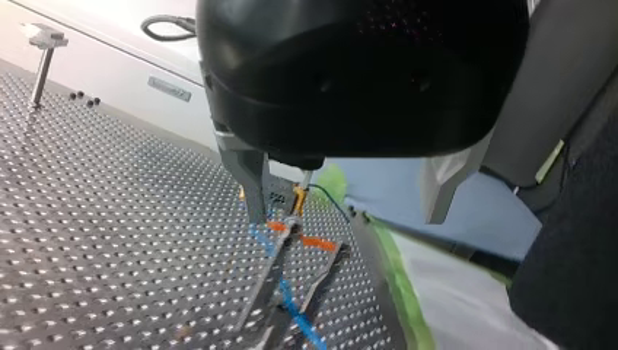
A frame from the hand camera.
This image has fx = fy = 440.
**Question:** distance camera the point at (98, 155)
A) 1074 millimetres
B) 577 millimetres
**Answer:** B

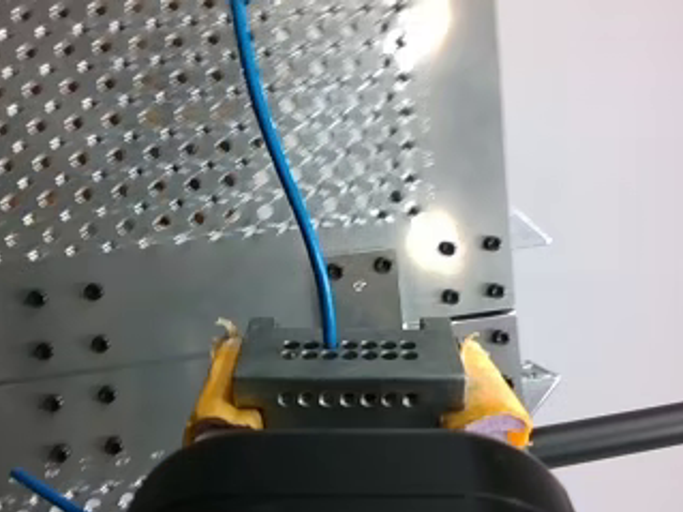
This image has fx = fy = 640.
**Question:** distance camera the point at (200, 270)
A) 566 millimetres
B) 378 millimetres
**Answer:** B

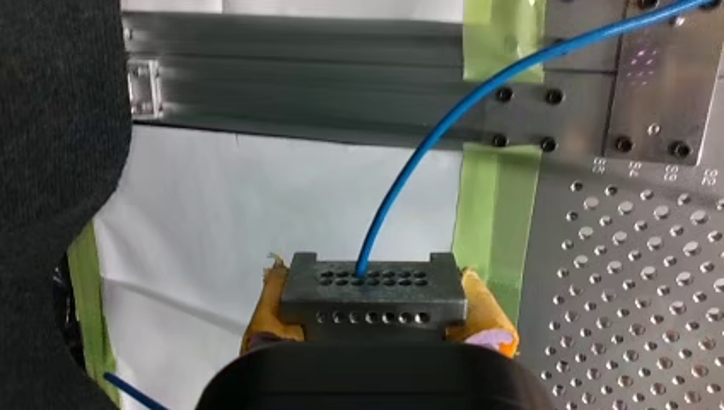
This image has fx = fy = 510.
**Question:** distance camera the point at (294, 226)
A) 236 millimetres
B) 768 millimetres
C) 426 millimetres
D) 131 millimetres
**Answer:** C

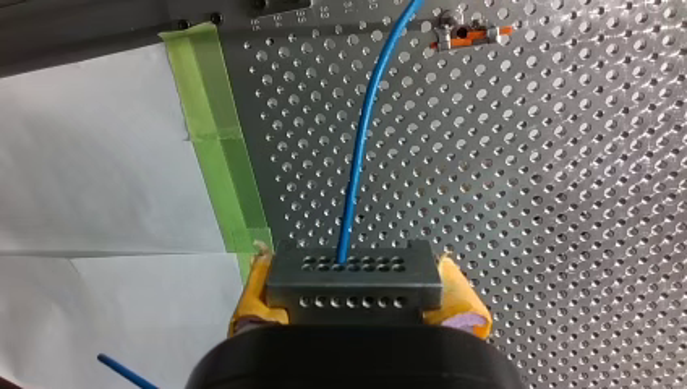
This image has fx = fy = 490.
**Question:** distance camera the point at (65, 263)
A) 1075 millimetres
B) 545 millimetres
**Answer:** B

